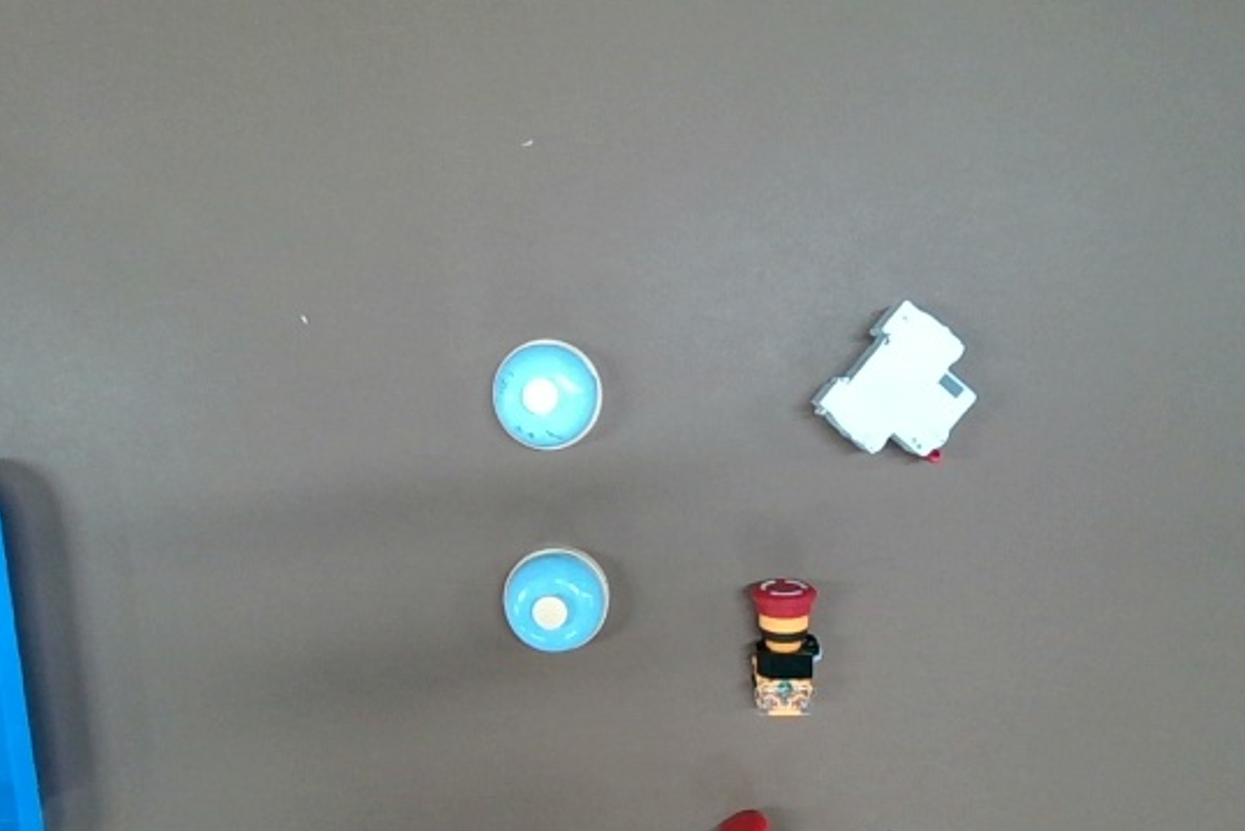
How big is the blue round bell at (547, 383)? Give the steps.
Actual span ≈ 6.0 cm
Edges: (547, 341), (547, 447)
Span in pixels = 447 − 341 = 106 px
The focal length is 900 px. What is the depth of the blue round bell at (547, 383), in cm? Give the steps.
Distance = focal length × actual span / span in pixels = 900 × 6.0 / 106 = 50.9 cm
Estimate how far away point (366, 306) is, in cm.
52.7
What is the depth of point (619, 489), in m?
0.540
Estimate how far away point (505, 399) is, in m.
0.503
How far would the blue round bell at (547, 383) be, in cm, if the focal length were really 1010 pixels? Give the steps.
Distance = focal length × actual span / span in pixels = 1010 × 6.0 / 106 = 57.2 cm
